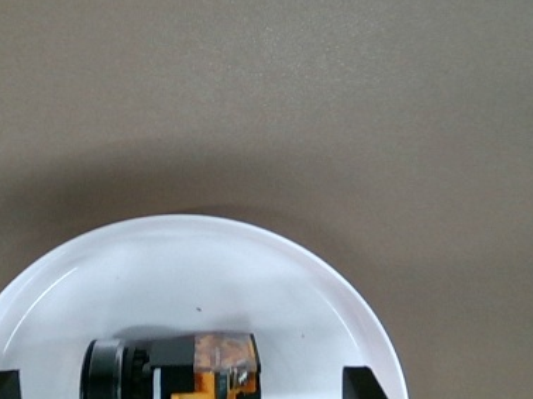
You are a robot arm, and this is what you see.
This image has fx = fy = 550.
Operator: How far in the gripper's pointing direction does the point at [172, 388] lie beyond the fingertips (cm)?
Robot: 3.4 cm
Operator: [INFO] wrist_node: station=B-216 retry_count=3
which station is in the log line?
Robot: The station is B-216.
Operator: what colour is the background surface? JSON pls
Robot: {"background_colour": "brown"}
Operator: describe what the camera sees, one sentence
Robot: A black and orange device with a clear section lies on a round white plate on a brown surface, with dark gripper tips at the bottom edge.
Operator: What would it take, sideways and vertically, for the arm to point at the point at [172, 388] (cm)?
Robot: Left 0.5 cm / down 2.1 cm
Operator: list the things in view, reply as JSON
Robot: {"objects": ["round white plate", "black and orange device", "brown surface", "dark gripper tips"]}
